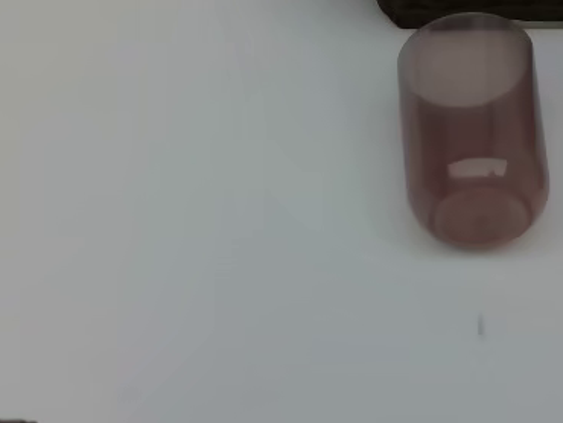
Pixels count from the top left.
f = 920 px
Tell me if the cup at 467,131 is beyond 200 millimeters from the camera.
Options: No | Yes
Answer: Yes
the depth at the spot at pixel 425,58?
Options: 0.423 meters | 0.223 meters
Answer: 0.423 meters
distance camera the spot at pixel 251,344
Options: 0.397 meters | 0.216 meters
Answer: 0.397 meters
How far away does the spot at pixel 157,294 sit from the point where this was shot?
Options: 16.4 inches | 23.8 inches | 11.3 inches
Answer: 16.4 inches
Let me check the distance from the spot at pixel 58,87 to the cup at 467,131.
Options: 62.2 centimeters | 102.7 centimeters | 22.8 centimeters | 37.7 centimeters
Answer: 22.8 centimeters
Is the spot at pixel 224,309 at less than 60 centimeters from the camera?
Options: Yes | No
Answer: Yes
